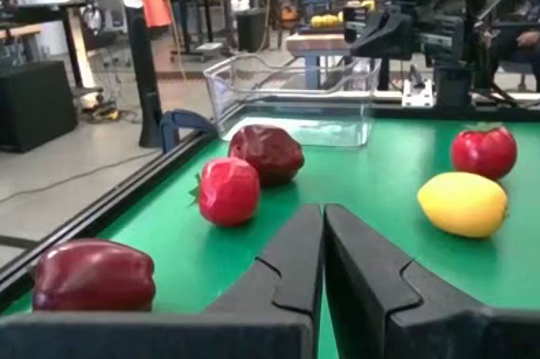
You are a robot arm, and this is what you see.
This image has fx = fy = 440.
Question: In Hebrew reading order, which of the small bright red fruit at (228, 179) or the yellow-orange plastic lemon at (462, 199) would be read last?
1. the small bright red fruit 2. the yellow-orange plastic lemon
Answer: 1

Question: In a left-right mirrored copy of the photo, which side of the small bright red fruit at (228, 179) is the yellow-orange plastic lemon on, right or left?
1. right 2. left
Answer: 2

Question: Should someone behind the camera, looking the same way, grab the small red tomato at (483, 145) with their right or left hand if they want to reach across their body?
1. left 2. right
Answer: 1

